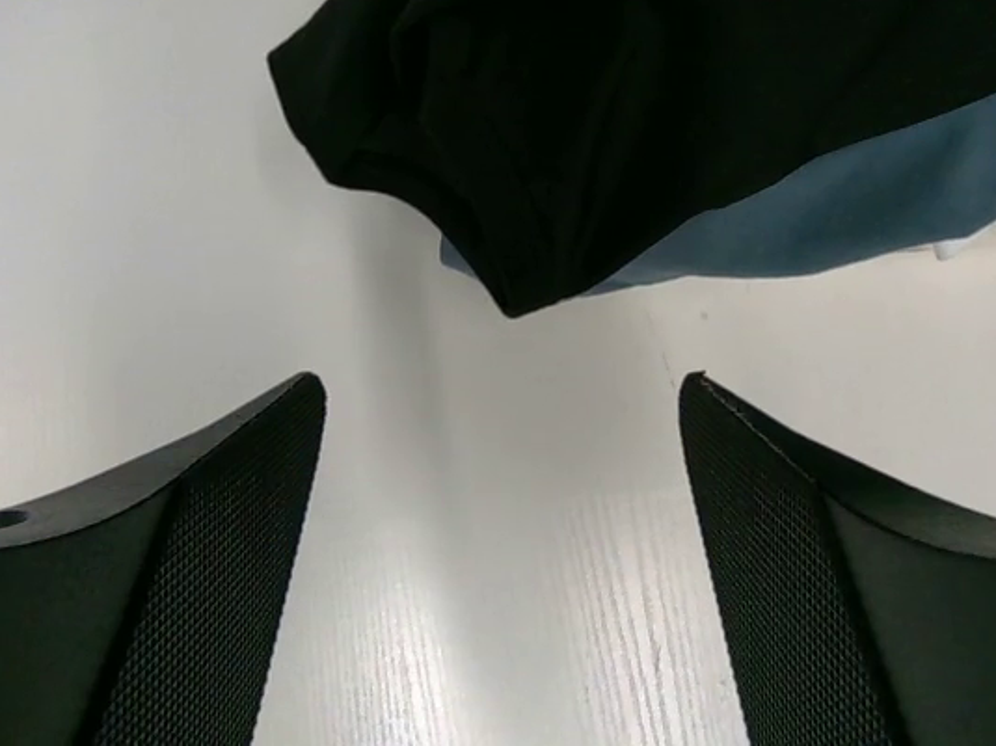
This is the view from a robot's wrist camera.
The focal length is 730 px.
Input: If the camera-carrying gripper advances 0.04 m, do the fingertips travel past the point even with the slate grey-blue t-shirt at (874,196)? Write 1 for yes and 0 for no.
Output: 0
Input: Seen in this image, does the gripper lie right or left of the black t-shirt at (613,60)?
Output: left
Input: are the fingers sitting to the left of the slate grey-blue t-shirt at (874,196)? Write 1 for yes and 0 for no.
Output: 1
